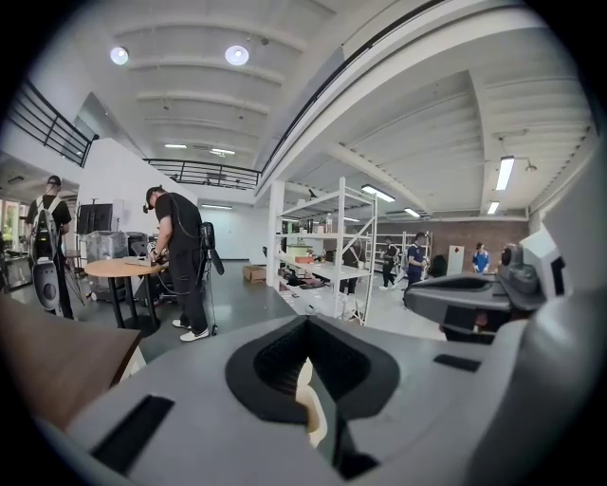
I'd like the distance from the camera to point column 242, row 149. roughly 564 cm
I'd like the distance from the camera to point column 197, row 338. roughly 109 cm
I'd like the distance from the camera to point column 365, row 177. roughly 284 cm
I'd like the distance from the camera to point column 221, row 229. roughly 480 cm
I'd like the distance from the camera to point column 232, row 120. roughly 389 cm
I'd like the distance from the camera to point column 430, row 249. roughly 440 cm
